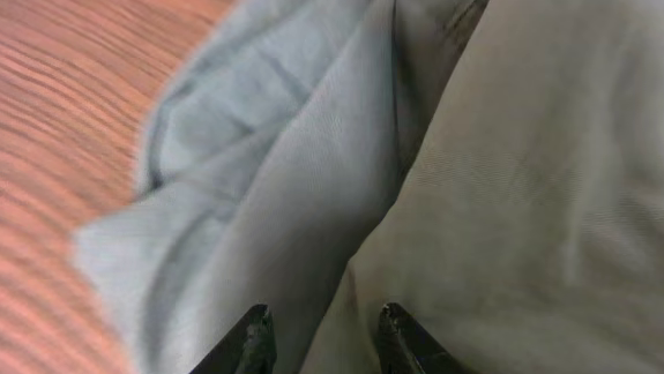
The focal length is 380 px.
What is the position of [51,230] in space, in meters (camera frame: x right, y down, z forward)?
(-0.116, 0.018, 0.152)

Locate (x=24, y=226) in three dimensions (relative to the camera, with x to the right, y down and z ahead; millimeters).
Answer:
(-129, 17, 153)

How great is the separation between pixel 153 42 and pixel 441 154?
0.142 metres

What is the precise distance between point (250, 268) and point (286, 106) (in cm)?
6.8

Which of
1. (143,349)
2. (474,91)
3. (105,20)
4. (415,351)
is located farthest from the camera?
(105,20)

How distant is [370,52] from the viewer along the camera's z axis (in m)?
0.151

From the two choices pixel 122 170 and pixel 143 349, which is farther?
pixel 122 170

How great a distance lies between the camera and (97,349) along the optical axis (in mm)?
139

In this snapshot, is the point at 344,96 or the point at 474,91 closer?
the point at 474,91

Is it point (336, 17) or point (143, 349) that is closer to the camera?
point (143, 349)

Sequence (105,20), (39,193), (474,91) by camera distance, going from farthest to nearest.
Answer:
(105,20), (39,193), (474,91)

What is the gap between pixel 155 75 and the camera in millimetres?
167

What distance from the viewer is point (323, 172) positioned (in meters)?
0.140

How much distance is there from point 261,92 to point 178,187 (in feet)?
0.173

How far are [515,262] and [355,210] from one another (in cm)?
5.5

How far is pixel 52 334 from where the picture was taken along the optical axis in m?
0.141

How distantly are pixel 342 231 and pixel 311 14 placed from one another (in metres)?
0.098

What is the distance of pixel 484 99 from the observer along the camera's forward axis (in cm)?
10.9

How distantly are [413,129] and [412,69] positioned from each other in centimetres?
2.6

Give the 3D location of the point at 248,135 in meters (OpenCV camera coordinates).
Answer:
(-0.035, -0.021, 0.157)

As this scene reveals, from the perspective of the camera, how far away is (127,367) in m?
0.136

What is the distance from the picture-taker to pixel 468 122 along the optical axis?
109 mm

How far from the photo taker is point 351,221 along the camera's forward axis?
0.449 feet
